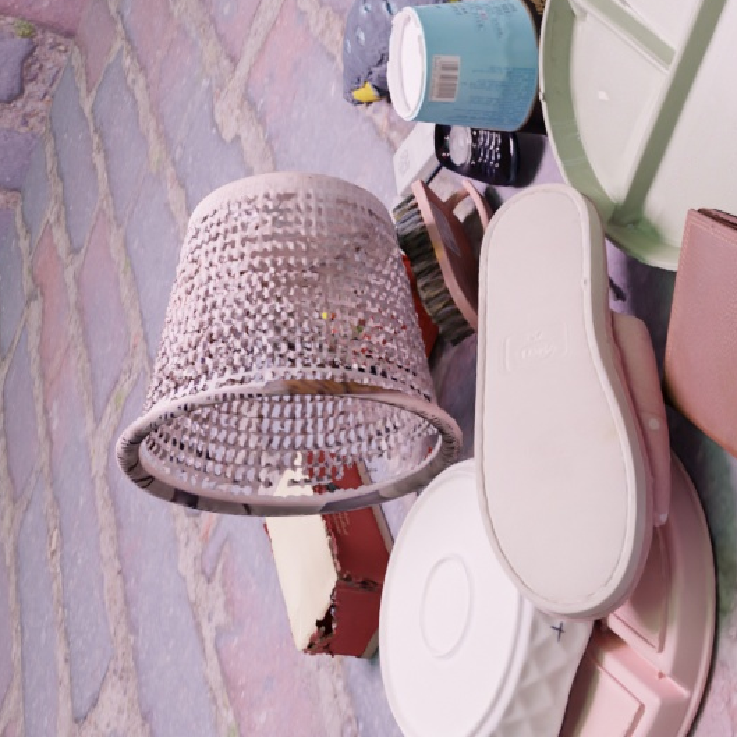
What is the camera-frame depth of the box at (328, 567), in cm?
102.9
